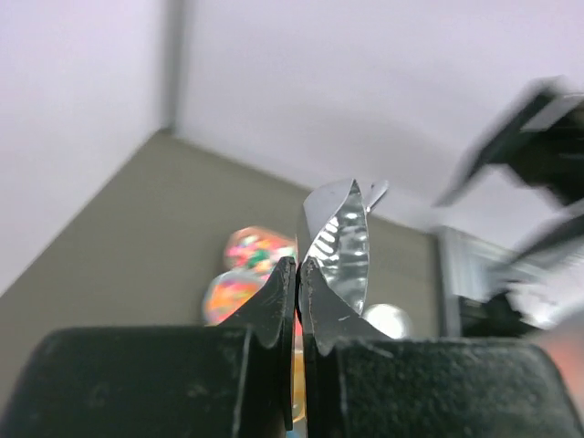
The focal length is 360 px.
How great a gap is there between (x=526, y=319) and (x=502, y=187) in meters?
0.336

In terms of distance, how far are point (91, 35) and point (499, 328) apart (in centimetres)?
78.3

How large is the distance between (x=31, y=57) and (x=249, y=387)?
1.695 feet

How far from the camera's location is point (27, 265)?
53.1 cm

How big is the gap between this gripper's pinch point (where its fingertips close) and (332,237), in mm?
25

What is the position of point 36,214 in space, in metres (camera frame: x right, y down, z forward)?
(-0.377, -0.007, 0.510)

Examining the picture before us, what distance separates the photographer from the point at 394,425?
0.029 meters

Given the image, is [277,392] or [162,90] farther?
[162,90]

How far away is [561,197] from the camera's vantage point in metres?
0.311

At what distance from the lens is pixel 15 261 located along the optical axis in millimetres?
501

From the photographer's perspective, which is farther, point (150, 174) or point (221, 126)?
point (221, 126)

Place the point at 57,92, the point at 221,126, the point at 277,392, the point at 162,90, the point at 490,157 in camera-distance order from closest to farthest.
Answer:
the point at 277,392, the point at 490,157, the point at 57,92, the point at 162,90, the point at 221,126

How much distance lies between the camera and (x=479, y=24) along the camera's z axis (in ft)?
1.926

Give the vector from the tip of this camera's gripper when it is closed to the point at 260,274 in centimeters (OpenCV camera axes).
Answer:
(-6.5, 7.8, 48.7)

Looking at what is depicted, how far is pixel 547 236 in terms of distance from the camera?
0.296 meters

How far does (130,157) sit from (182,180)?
11.6 cm

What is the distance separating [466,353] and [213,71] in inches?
32.27

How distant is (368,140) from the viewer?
791 mm

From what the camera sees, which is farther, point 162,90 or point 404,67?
point 162,90

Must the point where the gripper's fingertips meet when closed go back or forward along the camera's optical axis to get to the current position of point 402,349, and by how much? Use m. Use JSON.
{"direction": "back", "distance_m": 0.117}

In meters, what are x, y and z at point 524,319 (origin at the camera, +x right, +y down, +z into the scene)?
(0.373, 0.165, 0.579)

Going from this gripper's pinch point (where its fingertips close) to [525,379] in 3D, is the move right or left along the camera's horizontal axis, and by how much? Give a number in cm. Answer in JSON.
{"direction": "right", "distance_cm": 1.9}

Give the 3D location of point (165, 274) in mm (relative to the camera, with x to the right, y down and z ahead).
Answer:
(-218, 91, 593)

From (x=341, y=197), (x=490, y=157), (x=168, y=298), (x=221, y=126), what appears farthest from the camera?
(x=221, y=126)

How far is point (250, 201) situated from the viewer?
2.474 ft

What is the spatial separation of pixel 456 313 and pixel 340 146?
0.435 m

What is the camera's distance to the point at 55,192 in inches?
21.09
